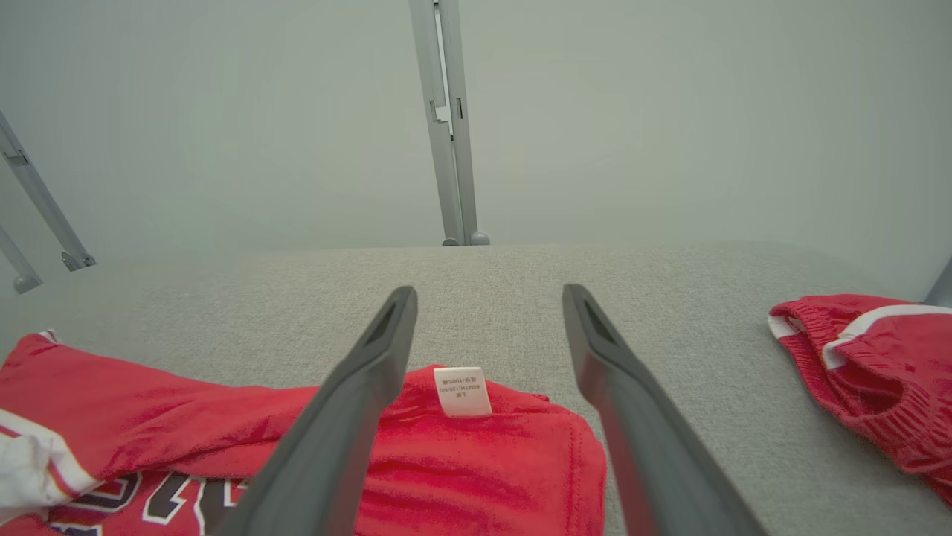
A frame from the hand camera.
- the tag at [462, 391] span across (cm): 3
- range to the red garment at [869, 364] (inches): 8
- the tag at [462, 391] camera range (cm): 19
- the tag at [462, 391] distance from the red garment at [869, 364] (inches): 9
